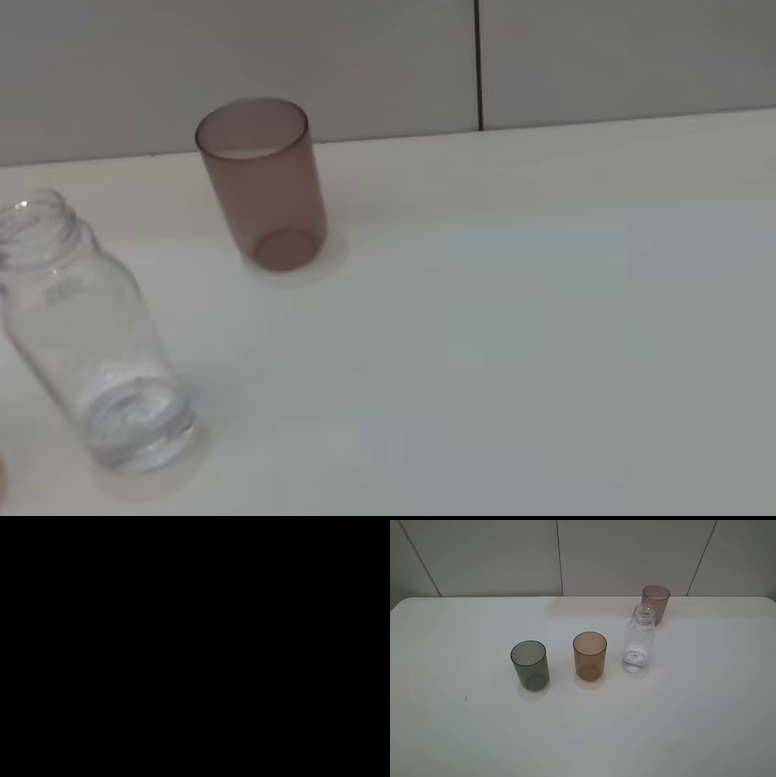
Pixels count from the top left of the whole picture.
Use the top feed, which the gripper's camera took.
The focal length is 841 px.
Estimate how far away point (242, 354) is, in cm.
53.0
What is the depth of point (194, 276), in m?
0.59
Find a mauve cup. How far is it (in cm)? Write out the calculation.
Pixel: (262, 183)
Edge pixels: (241, 101), (296, 267)
Size in the image = √((296 − 241)² + (267 − 101)²) = 175 px
True size ≈ 11.5 cm
Distance = focal length × true size / size in the image = 841 × 11.5 / 175 = 55.3 cm
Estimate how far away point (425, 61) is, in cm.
66.0
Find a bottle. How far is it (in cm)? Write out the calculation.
Pixel: (97, 338)
Edge pixels: (34, 372), (141, 296)
Size in the image = √((141 − 34)² + (372 − 296)²) = 131 px
True size ≈ 6.0 cm
Distance = focal length × true size / size in the image = 841 × 6.0 / 131 = 38.5 cm
